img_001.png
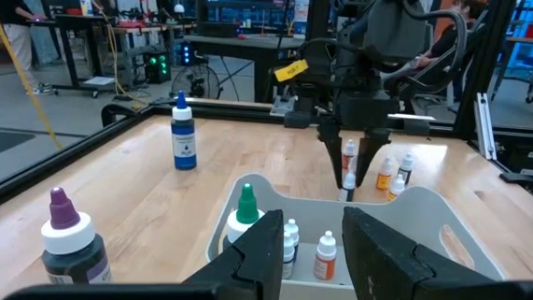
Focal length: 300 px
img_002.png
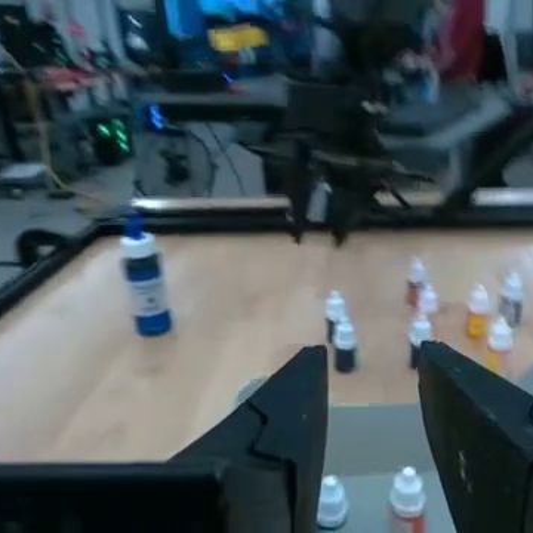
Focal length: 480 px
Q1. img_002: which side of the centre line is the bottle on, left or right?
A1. left

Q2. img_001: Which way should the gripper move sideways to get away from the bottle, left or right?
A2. right

